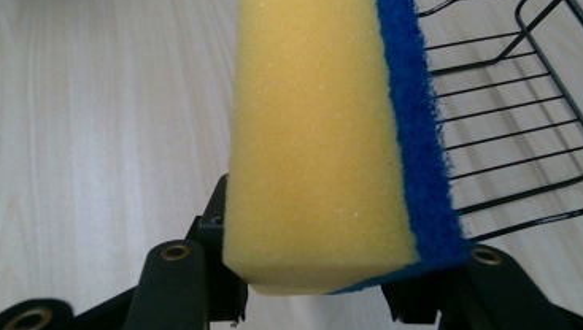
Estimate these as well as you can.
The camera is separated from pixel (0, 140) by 22.5 centimeters.
Given pixel (410, 305) and pixel (123, 164), the farther one from the lens is pixel (123, 164).
Taking depth into account, pixel (123, 164) and pixel (523, 287) are 22.5 centimeters apart.
